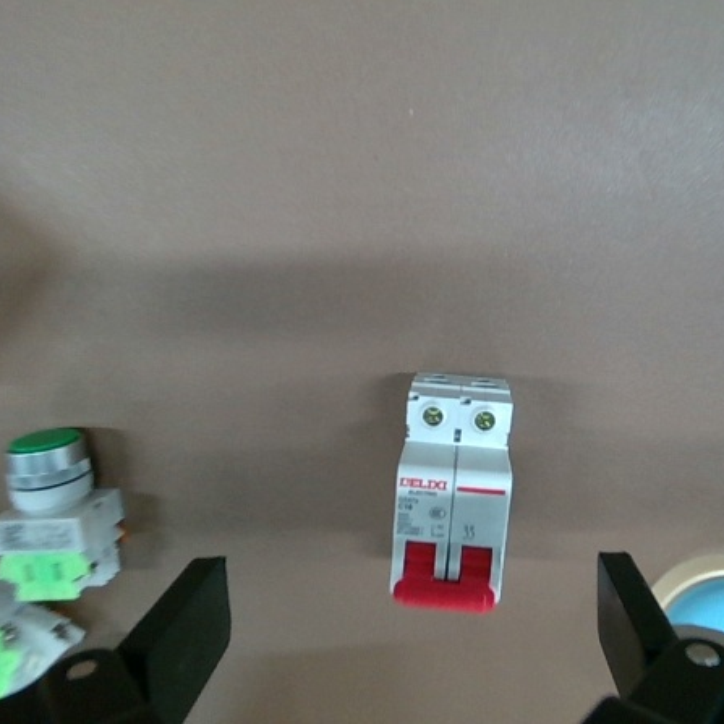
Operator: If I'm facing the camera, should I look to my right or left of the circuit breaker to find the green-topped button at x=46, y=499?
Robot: right
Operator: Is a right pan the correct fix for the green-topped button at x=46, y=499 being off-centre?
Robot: no
